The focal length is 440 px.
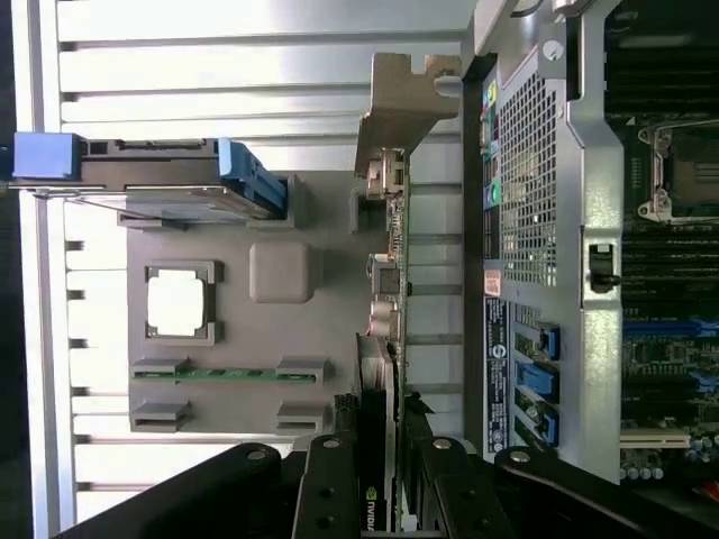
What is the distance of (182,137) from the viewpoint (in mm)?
355

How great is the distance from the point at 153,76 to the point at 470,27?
25.0cm

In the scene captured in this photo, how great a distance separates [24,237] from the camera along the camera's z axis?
358 mm

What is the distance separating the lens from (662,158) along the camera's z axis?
1.059ft

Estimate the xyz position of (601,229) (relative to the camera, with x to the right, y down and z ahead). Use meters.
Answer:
(0.100, -0.018, 0.180)

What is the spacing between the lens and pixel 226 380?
1.062 feet

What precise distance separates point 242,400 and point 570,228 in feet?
0.889

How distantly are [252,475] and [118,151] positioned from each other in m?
0.168

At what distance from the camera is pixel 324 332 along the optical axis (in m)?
0.350

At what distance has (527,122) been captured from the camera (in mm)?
245

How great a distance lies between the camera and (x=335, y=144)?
35.1cm

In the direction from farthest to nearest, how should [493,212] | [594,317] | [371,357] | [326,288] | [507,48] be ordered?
[326,288]
[493,212]
[507,48]
[594,317]
[371,357]

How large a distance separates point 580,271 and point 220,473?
15.7cm

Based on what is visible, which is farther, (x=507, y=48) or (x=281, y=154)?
(x=281, y=154)

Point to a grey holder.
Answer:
(247,337)

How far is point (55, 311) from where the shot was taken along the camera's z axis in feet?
1.180

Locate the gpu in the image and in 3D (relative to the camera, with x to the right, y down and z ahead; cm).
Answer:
(383,371), at (0.8, 3.1, 14.1)

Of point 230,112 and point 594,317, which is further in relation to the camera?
point 230,112

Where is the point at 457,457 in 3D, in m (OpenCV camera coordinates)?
(0.023, 0.042, 0.100)
